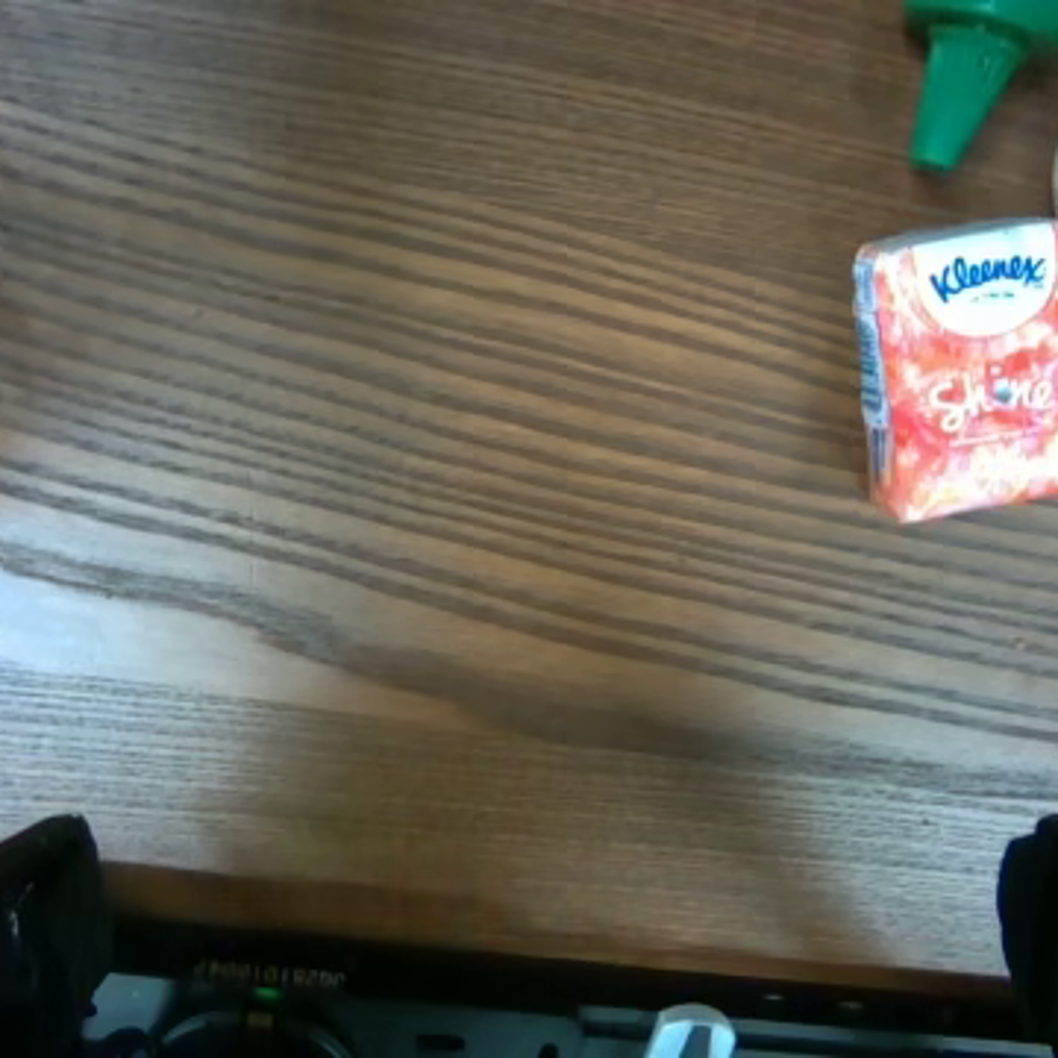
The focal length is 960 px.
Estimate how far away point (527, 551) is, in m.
0.278
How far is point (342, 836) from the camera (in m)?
0.303
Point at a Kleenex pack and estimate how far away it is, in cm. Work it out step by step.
Position in the image: (980, 368)
Opposite edges: (967, 228), (989, 506)
Size in pixels = √((989 − 967)² + (506 − 228)²) = 279 px
Real size ≈ 7.3 cm
Depth = focal length × real size ÷ size in pixels = 960 × 7.3 ÷ 279 = 25.1 cm
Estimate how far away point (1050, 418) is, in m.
0.248
